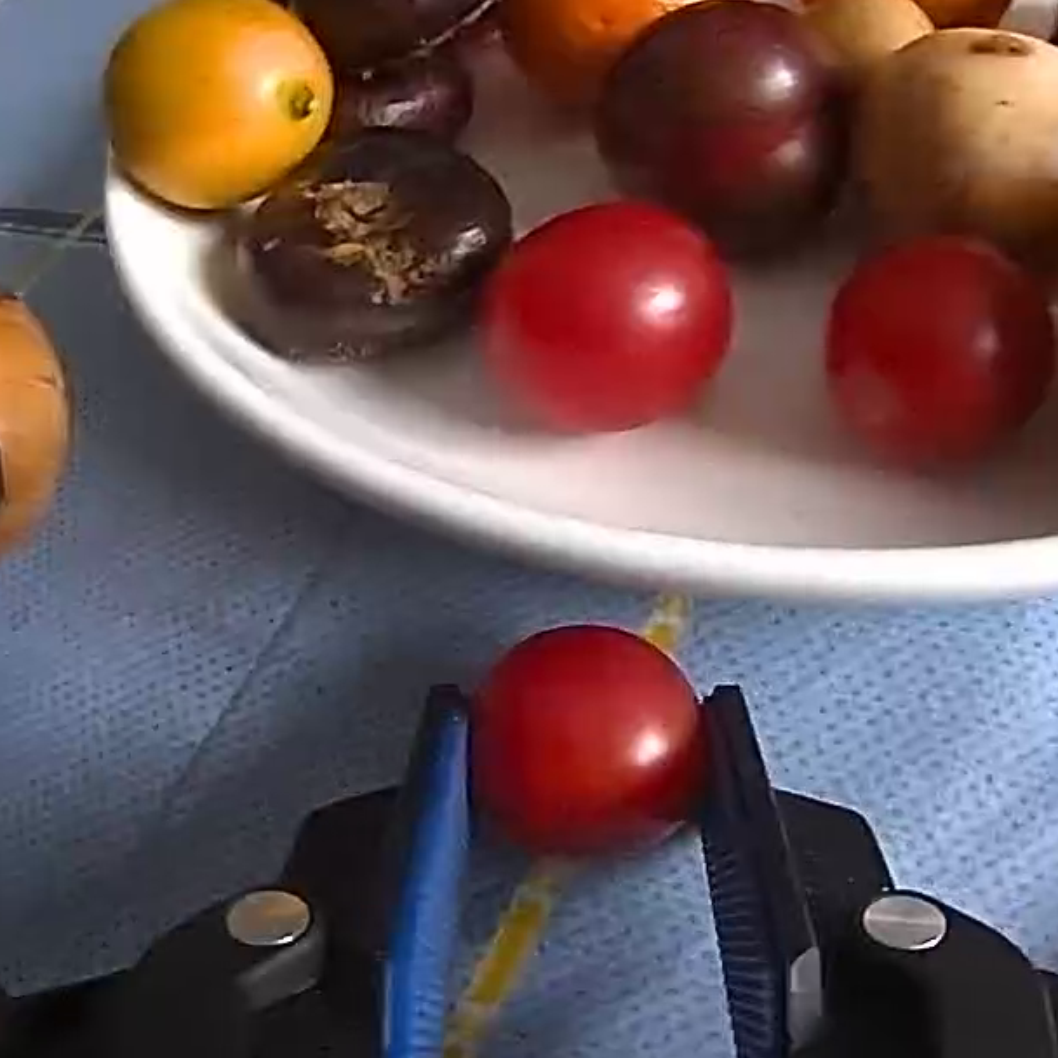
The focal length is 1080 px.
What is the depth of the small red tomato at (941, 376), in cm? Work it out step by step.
Physical span ≈ 2.8 cm
Edge pixels: (941, 237), (941, 463)
Apparent span = 463 − 237 = 226 px
Depth = focal length × physical span / apparent span = 1080 × 2.8 / 226 = 13.4 cm
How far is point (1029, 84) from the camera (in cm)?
13.7
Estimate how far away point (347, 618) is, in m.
0.15
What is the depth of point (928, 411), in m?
0.13
